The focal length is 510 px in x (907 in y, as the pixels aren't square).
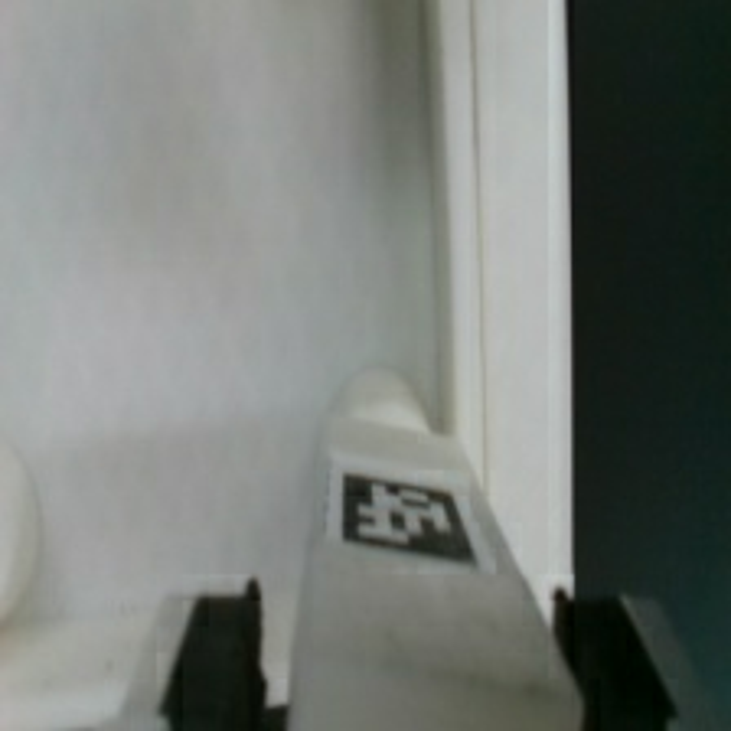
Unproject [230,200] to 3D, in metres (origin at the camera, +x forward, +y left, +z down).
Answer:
(0.142, 0.039, -0.025)

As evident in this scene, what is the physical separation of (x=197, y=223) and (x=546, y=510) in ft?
0.333

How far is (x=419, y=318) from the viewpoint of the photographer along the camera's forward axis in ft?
0.481

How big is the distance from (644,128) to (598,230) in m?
0.019

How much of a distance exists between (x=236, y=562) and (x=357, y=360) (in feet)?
0.163

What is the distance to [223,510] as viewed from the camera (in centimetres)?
15.1

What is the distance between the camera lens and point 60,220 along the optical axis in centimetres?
14.1

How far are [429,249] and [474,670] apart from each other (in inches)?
3.44

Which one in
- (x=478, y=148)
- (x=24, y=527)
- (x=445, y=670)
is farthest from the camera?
(x=24, y=527)

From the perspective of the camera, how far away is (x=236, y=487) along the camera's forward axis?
0.495 ft

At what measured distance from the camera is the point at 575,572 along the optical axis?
6.20 inches

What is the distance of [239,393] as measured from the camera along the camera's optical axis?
0.486ft

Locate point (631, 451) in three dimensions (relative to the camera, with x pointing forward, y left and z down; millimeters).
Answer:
(154, -78, 15)

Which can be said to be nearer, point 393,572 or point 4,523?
point 393,572

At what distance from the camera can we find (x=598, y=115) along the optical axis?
14.3 cm

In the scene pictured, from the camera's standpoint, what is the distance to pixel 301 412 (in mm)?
149

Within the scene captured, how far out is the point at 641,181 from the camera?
0.478 feet

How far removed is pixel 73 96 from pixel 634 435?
0.167m

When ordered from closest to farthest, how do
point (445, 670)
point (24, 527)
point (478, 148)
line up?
point (445, 670)
point (478, 148)
point (24, 527)

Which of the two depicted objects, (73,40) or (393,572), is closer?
(393,572)

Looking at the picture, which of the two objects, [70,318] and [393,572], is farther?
[70,318]

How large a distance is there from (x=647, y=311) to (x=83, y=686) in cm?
16.4

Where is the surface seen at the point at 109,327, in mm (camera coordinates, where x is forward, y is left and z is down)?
(145, 73, -5)
